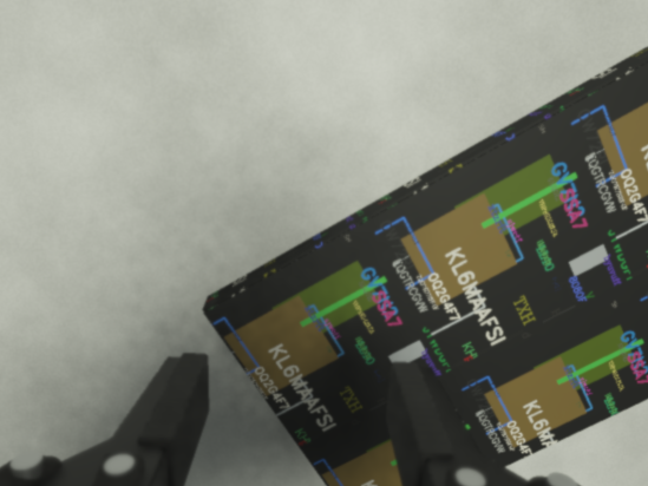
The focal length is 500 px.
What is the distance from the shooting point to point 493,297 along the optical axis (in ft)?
0.588

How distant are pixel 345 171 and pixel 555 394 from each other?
118 mm

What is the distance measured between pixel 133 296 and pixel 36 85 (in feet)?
0.259

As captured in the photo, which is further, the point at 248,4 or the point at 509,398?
the point at 509,398

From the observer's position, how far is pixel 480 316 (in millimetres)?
181

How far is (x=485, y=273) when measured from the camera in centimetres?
17.6

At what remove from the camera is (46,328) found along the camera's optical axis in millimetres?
185

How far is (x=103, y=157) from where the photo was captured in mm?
169

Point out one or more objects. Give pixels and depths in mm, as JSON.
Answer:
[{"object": "book", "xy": [485, 289], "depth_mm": 178}]

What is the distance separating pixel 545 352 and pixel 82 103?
187 millimetres

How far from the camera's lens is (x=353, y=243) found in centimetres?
17.0

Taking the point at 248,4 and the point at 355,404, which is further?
the point at 355,404

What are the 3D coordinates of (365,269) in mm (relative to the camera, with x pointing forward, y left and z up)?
(173, -14, -9)

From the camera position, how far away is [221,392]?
0.650ft

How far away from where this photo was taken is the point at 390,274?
0.174 metres

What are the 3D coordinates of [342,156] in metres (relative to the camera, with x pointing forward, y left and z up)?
(0.175, -0.007, 0.030)

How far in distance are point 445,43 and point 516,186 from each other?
5.3 centimetres
